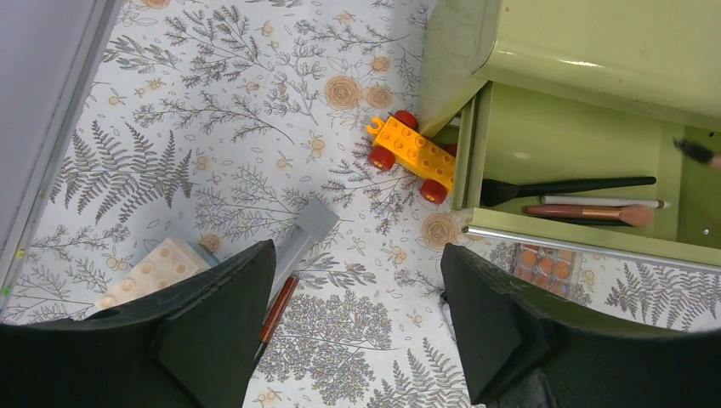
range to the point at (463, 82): 26.6 centimetres.
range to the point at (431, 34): 38.4 centimetres.
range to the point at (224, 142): 36.9 centimetres.
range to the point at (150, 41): 37.5 centimetres.
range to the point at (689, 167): 34.3 centimetres.
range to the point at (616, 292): 40.5 centimetres.
